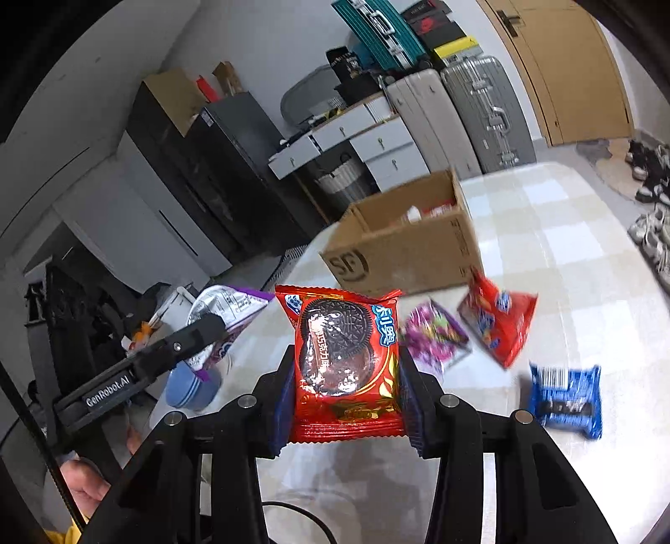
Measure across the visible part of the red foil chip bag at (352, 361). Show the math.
Actual span ≈ 3.9 cm
Opposite edges: (295, 363), (397, 361)
Span in the image = √((397 - 295)² + (363 - 361)²) = 102 px
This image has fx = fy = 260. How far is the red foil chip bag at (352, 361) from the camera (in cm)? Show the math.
Depth = focal length × actual span / span in the image = 260 × 3.9 / 102 = 9.9 cm
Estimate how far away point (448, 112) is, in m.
1.062
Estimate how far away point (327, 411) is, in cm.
8.7
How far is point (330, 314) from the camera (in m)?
0.105
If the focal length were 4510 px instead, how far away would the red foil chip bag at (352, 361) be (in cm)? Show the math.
Depth = focal length × actual span / span in the image = 4510 × 3.9 / 102 = 172.4 cm
